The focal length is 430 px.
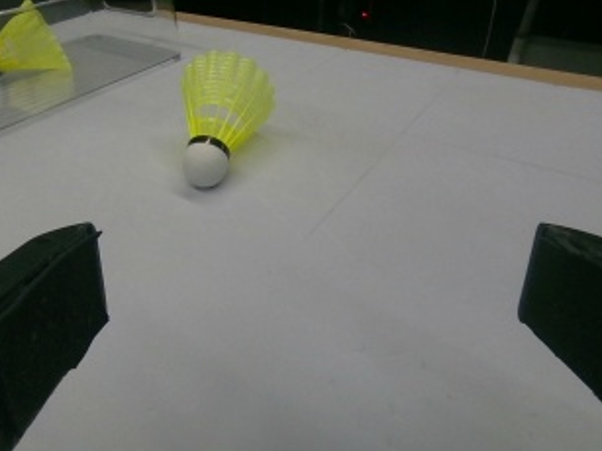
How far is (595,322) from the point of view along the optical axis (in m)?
0.08

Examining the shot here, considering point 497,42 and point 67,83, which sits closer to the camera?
point 67,83

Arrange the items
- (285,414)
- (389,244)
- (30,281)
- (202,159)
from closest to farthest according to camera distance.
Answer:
(30,281) < (285,414) < (389,244) < (202,159)

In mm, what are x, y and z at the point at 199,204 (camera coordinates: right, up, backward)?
(-58, 12, -240)

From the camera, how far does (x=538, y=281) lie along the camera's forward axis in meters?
0.09

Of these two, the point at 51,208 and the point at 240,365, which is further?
the point at 51,208

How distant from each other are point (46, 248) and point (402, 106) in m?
0.31

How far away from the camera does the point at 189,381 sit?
157mm

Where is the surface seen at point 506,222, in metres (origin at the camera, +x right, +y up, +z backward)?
(0.109, 0.002, -0.234)

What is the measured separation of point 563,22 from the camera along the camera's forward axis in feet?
4.47

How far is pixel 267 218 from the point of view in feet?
0.76

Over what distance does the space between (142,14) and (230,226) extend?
265mm

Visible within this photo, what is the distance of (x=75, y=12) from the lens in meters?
0.32

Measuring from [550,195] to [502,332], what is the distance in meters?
0.12

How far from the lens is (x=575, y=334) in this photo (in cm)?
8.2

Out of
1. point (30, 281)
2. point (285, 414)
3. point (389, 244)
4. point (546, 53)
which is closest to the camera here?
point (30, 281)

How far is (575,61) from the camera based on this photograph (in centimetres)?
140.1

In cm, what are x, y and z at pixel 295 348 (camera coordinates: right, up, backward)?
(-0.3, -4.9, -16.9)

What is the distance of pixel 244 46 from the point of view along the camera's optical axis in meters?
0.46

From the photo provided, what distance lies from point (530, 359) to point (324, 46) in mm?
386

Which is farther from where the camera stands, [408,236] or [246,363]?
[408,236]

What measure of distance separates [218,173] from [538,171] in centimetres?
19.8

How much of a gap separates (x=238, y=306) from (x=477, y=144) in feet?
0.68
